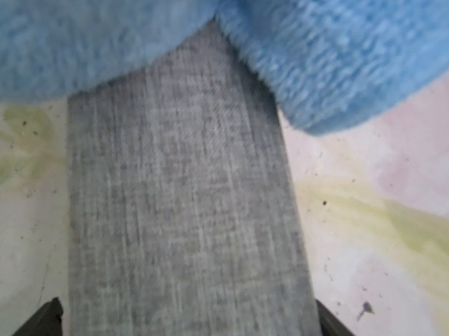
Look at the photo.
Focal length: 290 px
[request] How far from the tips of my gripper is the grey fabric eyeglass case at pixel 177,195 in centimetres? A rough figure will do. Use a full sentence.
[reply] The separation between the fingertips and the grey fabric eyeglass case at pixel 177,195 measures 5 centimeters.
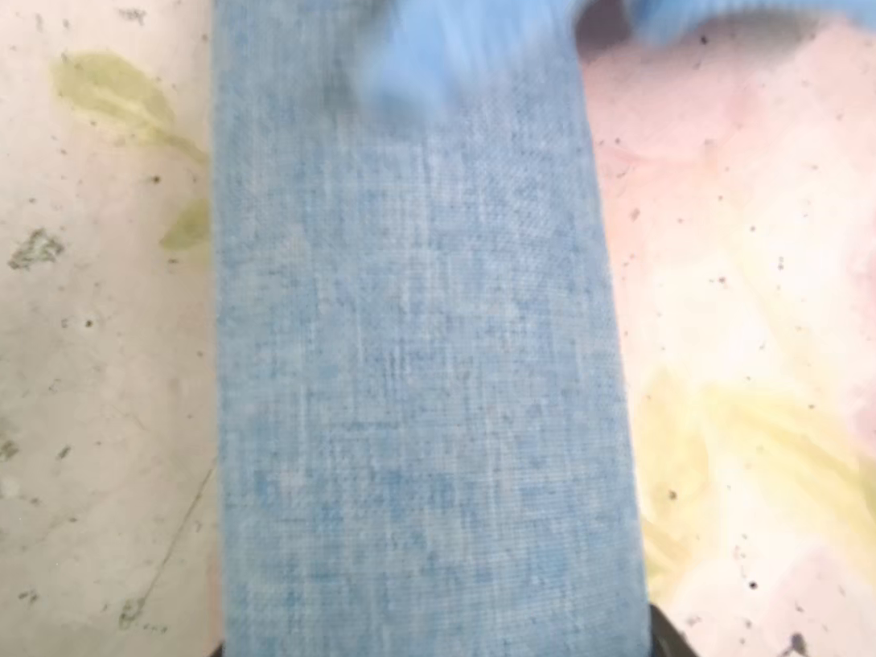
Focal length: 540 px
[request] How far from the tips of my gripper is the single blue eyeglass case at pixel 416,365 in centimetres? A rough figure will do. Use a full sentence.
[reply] The separation between the fingertips and the single blue eyeglass case at pixel 416,365 measures 5 centimeters.
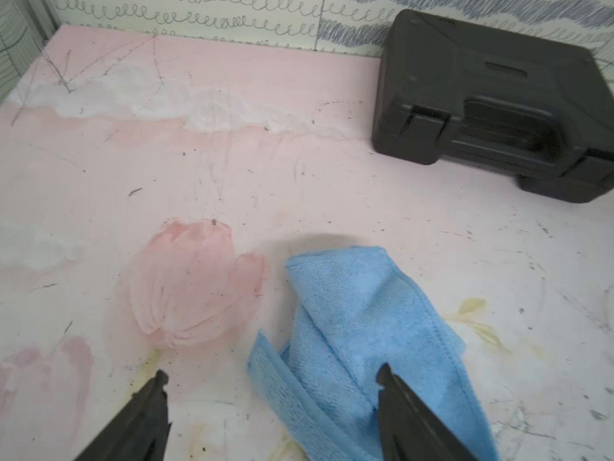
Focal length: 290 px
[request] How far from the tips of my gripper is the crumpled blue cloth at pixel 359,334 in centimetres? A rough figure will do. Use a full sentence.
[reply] The separation between the fingertips and the crumpled blue cloth at pixel 359,334 measures 11 centimeters.
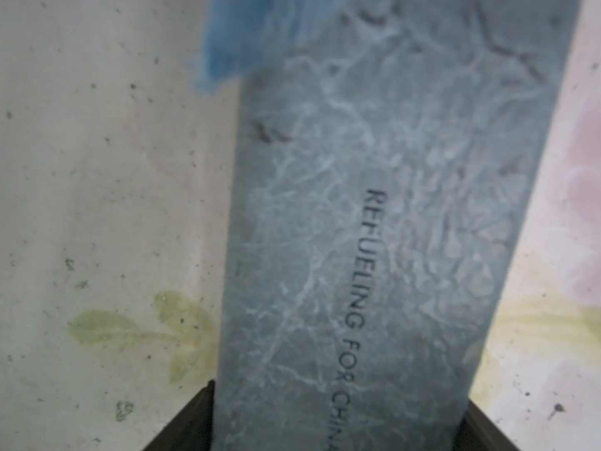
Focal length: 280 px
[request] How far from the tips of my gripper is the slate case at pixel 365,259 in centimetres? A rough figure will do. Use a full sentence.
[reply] The separation between the fingertips and the slate case at pixel 365,259 measures 6 centimeters.
